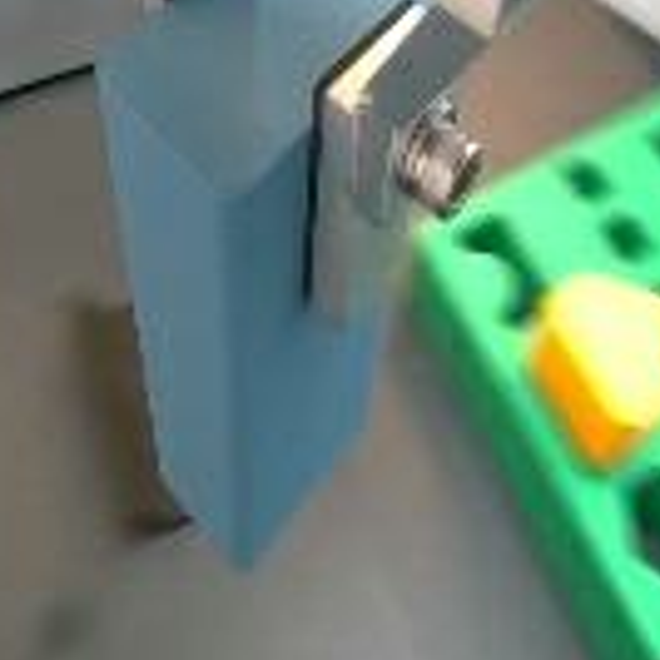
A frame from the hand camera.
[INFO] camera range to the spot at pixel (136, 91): 4.5 in.
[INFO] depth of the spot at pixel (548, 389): 17.6 in.
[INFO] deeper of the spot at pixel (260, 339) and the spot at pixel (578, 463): The spot at pixel (578, 463).
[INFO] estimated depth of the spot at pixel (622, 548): 16.7 in.
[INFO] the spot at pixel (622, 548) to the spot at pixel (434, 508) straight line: 4.1 in.
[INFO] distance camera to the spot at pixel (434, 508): 18.7 in.
